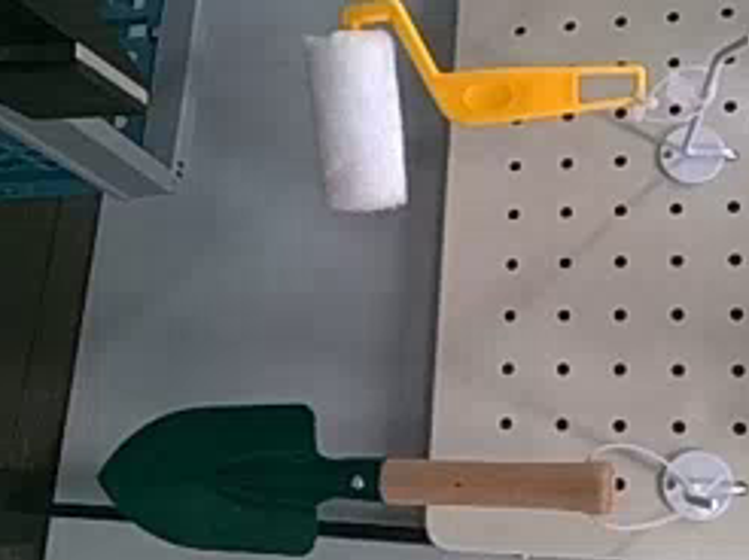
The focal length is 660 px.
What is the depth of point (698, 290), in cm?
33.9
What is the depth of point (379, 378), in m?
0.39
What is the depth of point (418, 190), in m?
0.41
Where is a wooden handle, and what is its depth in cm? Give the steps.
Position in the image: (573, 488)
Endpoints: (381, 484), (613, 488)
Apparent span = sqrt((613 - 381)**2 + (488 - 484)**2) = 232 px
Physical span ~ 8.8 cm
Distance = focal length * physical span / apparent span = 660 * 8.8 / 232 = 25.0 cm
